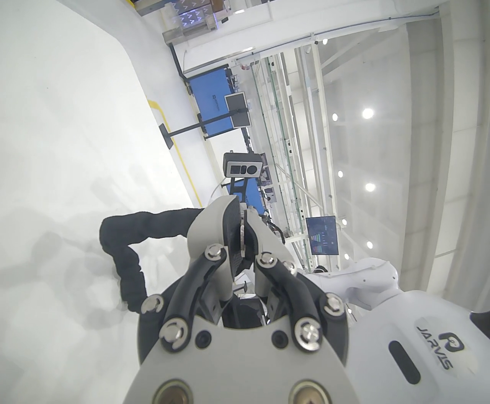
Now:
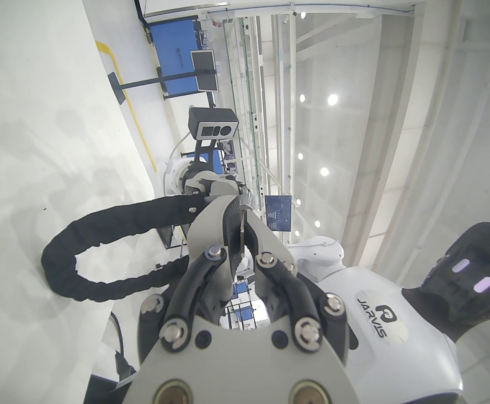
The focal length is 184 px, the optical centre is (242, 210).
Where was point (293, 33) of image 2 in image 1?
[317, 60]
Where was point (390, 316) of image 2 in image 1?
[456, 344]
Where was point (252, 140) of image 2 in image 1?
[287, 164]
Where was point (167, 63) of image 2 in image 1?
[205, 109]
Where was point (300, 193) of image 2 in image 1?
[345, 213]
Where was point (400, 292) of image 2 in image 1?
[468, 316]
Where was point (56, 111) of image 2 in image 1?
[123, 163]
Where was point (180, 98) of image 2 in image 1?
[218, 137]
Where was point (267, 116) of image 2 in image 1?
[300, 139]
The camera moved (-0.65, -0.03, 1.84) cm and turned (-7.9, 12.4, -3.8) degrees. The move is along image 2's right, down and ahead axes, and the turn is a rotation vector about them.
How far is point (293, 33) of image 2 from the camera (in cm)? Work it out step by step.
Same point in image 1: (317, 60)
Lens distortion: too large to triangulate
Depth ~ 376.4 cm
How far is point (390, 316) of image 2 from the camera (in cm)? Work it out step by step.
Same point in image 1: (456, 344)
Lens distortion: too large to triangulate
Depth ~ 30.5 cm
